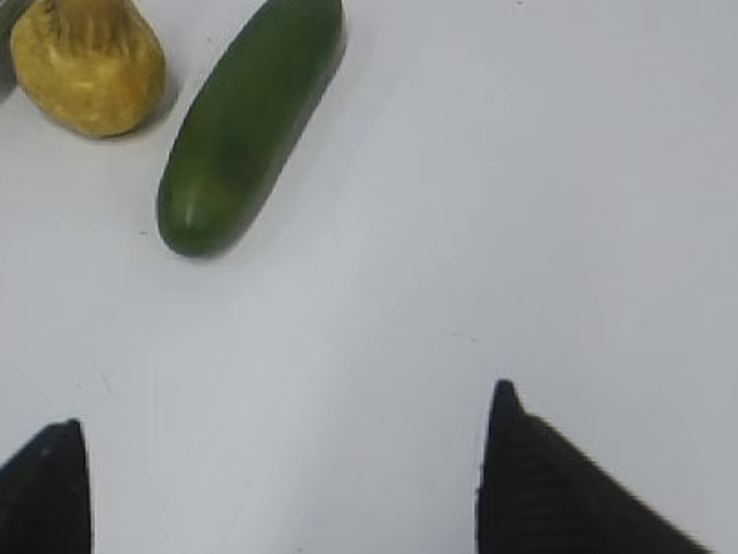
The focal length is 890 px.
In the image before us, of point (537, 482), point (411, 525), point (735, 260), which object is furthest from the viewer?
point (735, 260)

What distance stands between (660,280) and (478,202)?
0.089m

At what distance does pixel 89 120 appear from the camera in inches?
16.26

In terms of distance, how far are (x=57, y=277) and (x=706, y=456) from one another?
28.3 cm

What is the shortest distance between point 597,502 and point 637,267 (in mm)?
343

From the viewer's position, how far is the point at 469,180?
445mm

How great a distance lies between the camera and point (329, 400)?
1.207 ft

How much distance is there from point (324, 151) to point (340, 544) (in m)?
0.199

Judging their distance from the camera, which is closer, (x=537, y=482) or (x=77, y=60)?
(x=537, y=482)

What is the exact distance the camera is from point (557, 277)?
41.6 cm

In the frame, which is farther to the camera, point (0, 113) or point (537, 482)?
point (0, 113)

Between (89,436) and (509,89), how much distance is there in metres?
0.282

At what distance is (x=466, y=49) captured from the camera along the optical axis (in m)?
0.500

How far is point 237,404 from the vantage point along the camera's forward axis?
1.190ft

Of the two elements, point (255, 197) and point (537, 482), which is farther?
point (255, 197)

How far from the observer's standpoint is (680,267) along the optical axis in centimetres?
42.5

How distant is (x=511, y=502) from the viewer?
0.109 meters

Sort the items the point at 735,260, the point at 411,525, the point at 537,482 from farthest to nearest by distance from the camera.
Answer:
the point at 735,260 > the point at 411,525 > the point at 537,482

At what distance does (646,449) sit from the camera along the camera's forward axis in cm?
37.0

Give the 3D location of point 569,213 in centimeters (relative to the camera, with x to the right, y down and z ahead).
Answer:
(9.6, -3.0, 43.8)

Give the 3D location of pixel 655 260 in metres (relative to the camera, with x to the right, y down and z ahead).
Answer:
(0.132, -0.007, 0.427)

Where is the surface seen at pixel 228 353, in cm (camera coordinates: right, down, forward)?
(-6.0, 3.3, 37.6)

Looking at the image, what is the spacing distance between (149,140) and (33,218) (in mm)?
71
